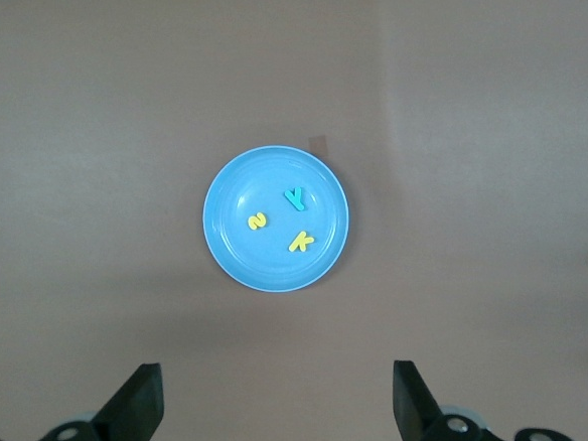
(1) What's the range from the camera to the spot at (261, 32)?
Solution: From the lens, the spot at (261, 32) is about 21.4 inches away.
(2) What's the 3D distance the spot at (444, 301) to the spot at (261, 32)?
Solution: The vector from the spot at (444, 301) to the spot at (261, 32) has a length of 17.9 inches.
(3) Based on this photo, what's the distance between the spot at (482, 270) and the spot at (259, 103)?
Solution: In the real scene, the spot at (482, 270) and the spot at (259, 103) are separated by 15.3 inches, point to point.
